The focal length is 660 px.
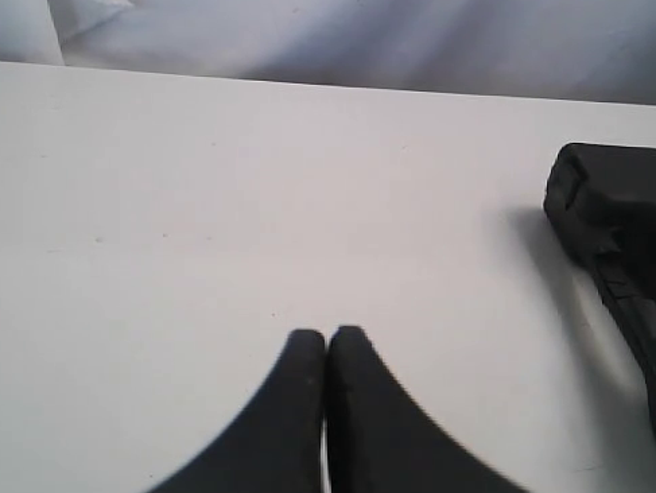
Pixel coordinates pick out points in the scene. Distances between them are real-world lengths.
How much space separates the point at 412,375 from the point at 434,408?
0.024m

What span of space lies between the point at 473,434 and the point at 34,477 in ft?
0.668

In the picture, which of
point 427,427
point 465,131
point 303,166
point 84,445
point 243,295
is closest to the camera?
point 427,427

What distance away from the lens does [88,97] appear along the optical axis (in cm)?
62.3

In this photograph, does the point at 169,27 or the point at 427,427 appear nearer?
the point at 427,427

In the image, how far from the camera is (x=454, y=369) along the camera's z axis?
1.195ft

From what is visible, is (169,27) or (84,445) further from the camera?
(169,27)

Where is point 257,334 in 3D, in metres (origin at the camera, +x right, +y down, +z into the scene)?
(-0.040, 0.050, 0.376)

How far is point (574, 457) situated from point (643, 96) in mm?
702

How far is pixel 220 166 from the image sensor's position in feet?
1.742

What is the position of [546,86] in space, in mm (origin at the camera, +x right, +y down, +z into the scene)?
(289, -212, 878)

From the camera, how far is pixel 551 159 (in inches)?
22.43

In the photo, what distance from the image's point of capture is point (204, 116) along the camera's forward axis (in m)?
0.603

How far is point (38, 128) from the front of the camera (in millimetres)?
567

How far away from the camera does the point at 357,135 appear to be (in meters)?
0.588

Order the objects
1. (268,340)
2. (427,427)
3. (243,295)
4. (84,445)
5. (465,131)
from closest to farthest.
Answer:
(427,427) < (84,445) < (268,340) < (243,295) < (465,131)

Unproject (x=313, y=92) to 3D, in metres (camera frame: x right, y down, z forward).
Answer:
(-0.015, -0.155, 0.662)

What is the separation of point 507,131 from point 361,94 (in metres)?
0.148

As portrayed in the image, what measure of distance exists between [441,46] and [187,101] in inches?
14.51

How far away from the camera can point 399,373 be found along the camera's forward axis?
14.15 inches

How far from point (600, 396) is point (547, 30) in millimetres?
606

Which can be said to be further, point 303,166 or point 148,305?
point 303,166

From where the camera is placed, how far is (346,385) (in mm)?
94
